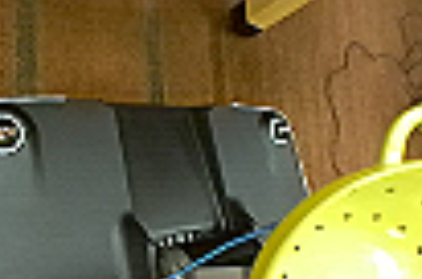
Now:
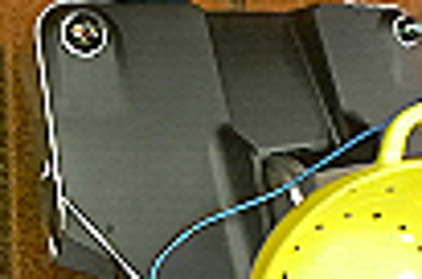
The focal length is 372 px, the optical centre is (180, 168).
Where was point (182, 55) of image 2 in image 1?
[92, 151]
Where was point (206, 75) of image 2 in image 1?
[113, 169]
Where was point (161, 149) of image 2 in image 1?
[69, 237]
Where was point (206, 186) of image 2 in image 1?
[108, 271]
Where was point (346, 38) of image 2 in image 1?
[232, 137]
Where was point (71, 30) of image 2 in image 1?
out of view
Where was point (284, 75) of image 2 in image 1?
[182, 165]
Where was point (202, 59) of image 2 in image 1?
[111, 155]
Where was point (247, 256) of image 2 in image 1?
out of view
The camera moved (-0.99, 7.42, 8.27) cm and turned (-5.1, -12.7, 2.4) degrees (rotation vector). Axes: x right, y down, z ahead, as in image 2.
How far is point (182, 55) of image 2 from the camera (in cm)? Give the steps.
Same point in image 1: (92, 151)
Lens distortion: small
With the camera's turn undone = (92, 151) rotated by (5.1, 12.7, -2.4) degrees = (174, 120)
Disparity in y = 120 − 55 = 65 px
Pixels from centre = 120 − 168 = -48 px
Depth = (focal length × move down − pixels from centre × move ahead) / disparity = (372 × 7.42 − (-48) × 8.27) / 65 = (2760.24 − (-396.96)) / 65 = 3157.2 / 65 = 48.6 cm
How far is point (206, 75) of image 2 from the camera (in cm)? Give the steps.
Same point in image 1: (113, 169)
Lens distortion: small
With the camera's turn undone = (113, 169) rotated by (5.1, 12.7, -2.4) degrees = (196, 137)
Disparity in y = 137 − 75 = 62 px
Pixels from centre = 137 − 168 = -31 px
Depth = (focal length × move down − pixels from centre × move ahead) / disparity = (372 × 7.42 − (-31) × 8.27) / 62 = (2760.24 − (-256.37)) / 62 = 3016.61 / 62 = 48.7 cm
